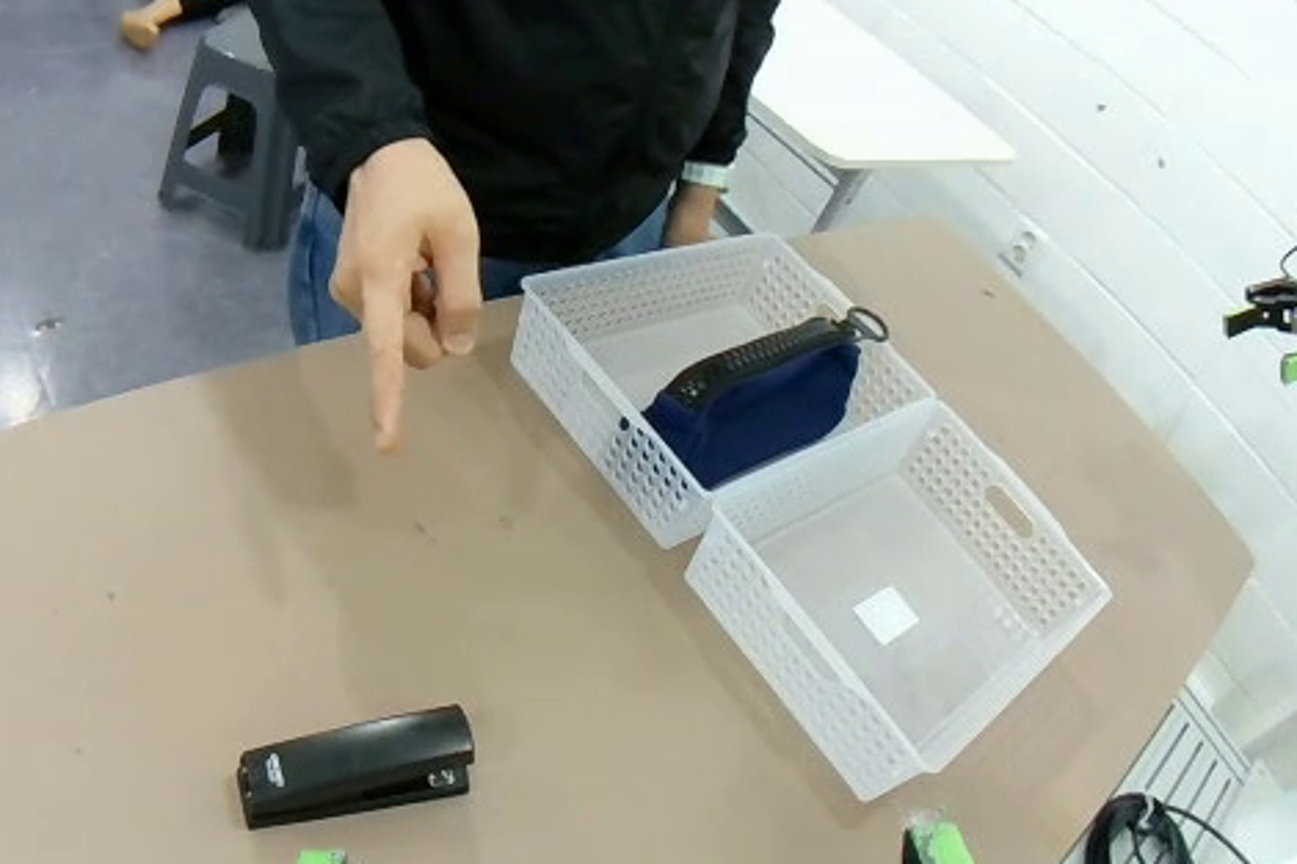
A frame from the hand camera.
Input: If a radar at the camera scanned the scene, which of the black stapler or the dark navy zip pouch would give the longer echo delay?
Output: the dark navy zip pouch
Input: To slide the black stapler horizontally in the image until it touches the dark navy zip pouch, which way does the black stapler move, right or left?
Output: right
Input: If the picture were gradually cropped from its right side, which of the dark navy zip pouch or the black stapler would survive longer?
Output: the black stapler
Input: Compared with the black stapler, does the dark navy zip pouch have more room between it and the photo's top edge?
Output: no
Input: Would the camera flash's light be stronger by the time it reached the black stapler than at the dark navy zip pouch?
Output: yes
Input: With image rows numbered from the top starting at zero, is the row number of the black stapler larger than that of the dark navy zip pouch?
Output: yes
